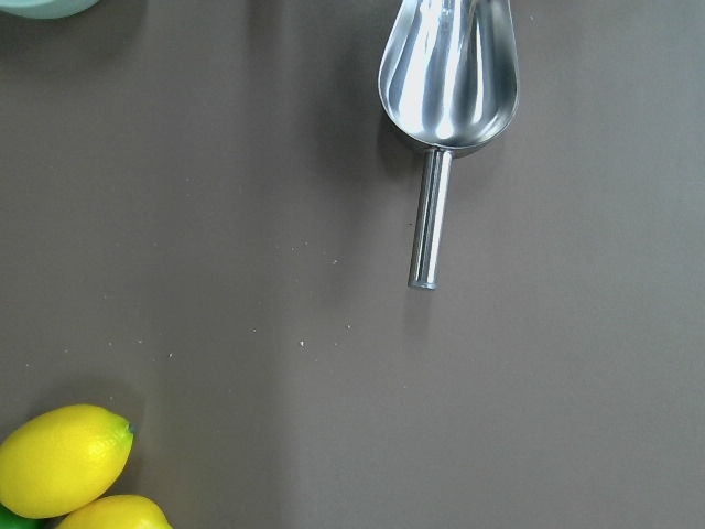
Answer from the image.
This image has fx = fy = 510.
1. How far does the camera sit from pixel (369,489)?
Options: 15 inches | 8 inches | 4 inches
15 inches
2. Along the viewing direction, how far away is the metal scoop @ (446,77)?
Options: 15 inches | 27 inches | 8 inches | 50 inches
15 inches
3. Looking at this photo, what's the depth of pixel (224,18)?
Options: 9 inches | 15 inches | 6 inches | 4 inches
15 inches
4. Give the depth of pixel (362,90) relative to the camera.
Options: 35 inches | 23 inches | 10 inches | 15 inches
15 inches
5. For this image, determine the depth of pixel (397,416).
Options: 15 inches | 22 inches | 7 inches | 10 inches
15 inches
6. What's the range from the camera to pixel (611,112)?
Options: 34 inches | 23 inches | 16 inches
16 inches
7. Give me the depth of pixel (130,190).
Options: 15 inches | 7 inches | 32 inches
15 inches
